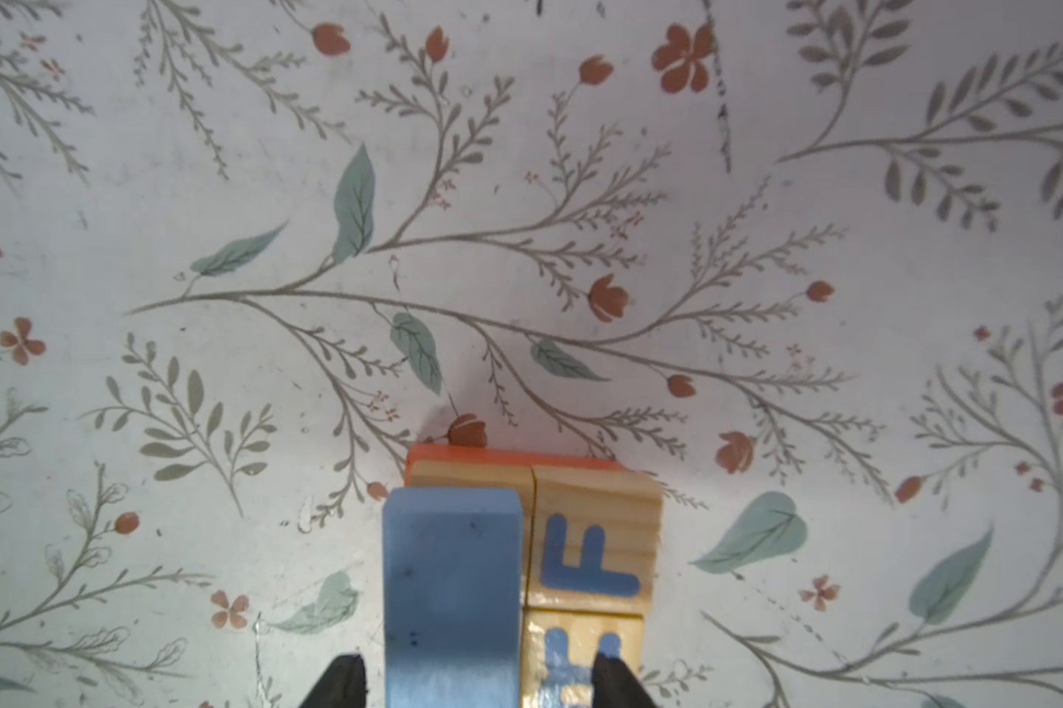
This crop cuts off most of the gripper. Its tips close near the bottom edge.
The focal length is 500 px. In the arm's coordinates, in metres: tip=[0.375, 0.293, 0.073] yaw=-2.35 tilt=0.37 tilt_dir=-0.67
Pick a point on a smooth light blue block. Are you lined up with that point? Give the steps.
Smooth light blue block: at (451, 528)
Going straight down, the gripper lands at: (475, 658)
Gap right in the picture ≈ -0.005 m
Gap up in the picture ≈ 0.027 m
Picture right, in the arm's axes = (cos(yaw), sin(yaw)) = (cos(-2.35), sin(-2.35)) = (-0.703, -0.711)
Picture up, in the arm's axes = (-sin(yaw), cos(yaw)) = (0.711, -0.703)
Move = gap right · picture right + gap up · picture up = -0.005 · (-0.703, -0.711) + 0.027 · (0.711, -0.703) = (0.023, -0.015) m
Goal = tip + move = (0.375, 0.293) + (0.023, -0.015) = (0.398, 0.278) m
Length of the move = √(0.023² + (-0.015)²) = 0.027 m
Lined up (within 0.02 m)? 0.027 ≥ 0.02, so no
